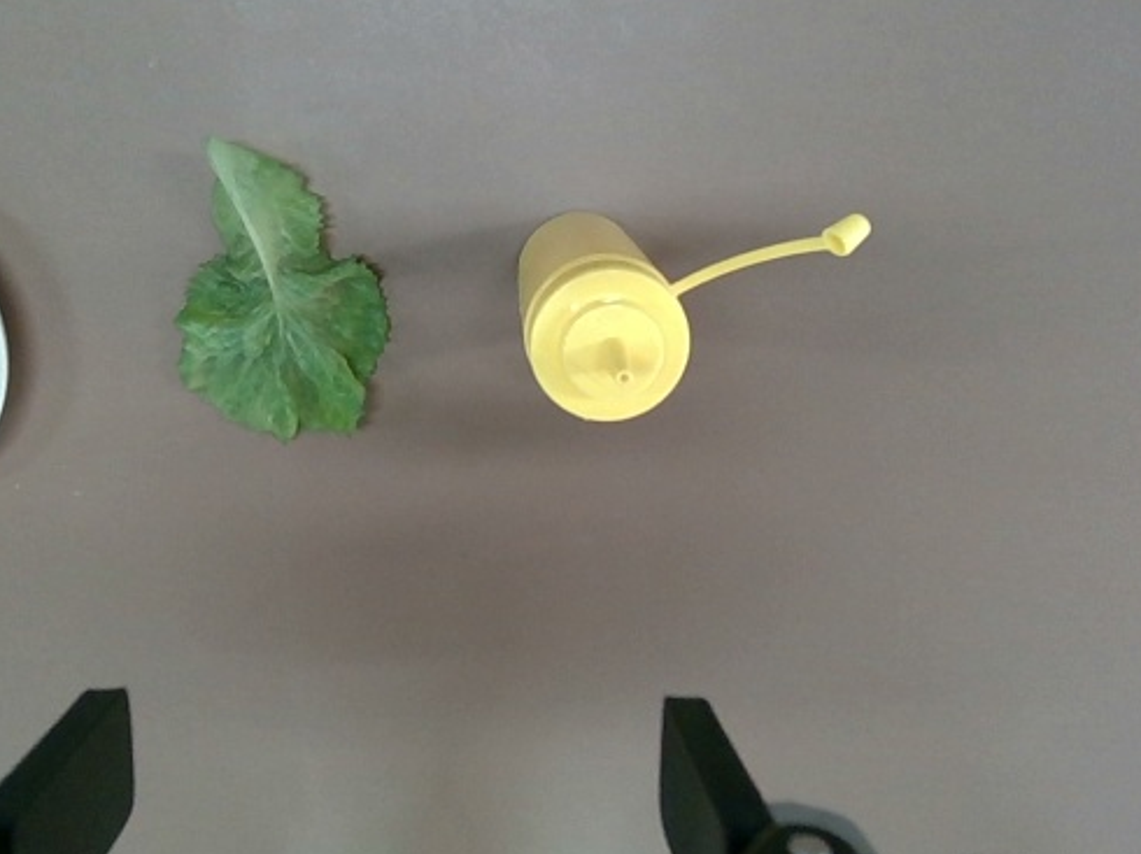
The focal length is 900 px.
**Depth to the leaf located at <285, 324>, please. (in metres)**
0.494m

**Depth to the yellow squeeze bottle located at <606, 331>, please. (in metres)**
0.333m

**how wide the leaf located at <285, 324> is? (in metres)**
0.112m

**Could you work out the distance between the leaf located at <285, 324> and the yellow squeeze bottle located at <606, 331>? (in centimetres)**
22.1cm

